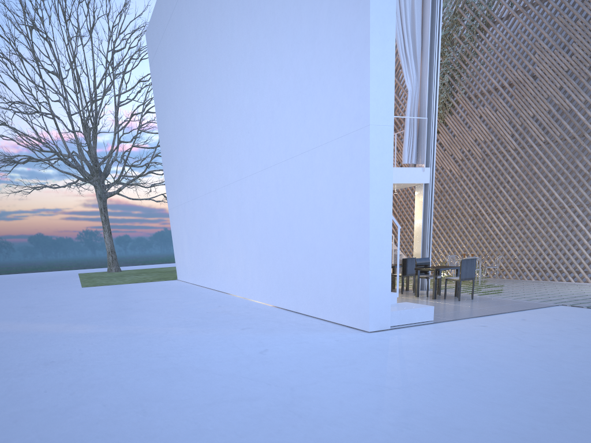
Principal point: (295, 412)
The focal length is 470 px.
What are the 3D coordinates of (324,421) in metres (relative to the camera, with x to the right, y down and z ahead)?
(0.12, 0.04, 1.94)

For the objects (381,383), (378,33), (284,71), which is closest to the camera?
(381,383)

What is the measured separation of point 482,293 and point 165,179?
7.02 m

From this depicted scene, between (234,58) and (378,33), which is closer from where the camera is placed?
(378,33)

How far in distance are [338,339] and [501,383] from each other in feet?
4.65

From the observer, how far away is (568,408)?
1.94 m

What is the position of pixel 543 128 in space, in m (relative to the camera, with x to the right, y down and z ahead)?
(3.15, -3.60, 6.03)

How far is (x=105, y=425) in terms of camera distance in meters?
2.02

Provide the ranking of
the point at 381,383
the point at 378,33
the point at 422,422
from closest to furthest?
the point at 422,422
the point at 381,383
the point at 378,33

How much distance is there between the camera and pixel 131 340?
151 inches

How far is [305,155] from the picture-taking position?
13.2 ft

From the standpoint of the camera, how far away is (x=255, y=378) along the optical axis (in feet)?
8.50

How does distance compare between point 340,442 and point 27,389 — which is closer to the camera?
point 340,442

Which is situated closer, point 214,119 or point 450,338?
point 450,338

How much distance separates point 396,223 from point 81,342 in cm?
279

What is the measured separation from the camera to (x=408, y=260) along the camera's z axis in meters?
5.63

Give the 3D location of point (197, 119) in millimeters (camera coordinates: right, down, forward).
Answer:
(-1392, -4143, 6719)

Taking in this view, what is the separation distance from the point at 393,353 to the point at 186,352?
1412 millimetres

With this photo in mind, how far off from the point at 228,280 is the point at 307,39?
342 centimetres

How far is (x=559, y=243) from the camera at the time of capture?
6.10 metres

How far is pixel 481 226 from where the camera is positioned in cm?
703

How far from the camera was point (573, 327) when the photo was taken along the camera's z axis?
3440mm

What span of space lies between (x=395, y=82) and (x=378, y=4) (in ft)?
19.4
